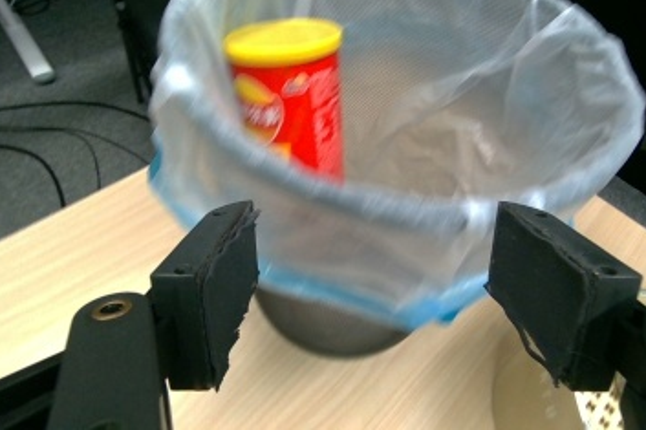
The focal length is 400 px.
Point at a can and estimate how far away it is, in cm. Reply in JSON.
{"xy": [280, 52], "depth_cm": 23.5}
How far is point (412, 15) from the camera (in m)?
0.304
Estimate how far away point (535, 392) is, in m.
0.298
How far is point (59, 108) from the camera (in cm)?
139.4
